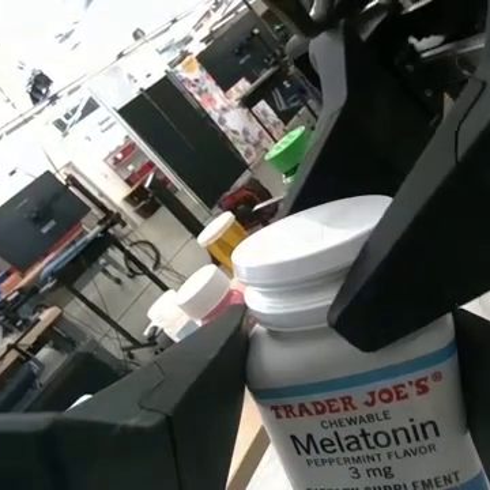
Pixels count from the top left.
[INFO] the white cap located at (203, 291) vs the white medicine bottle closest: the white medicine bottle
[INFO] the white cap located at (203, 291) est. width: 1.4 in
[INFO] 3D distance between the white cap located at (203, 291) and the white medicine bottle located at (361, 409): 8.8 in
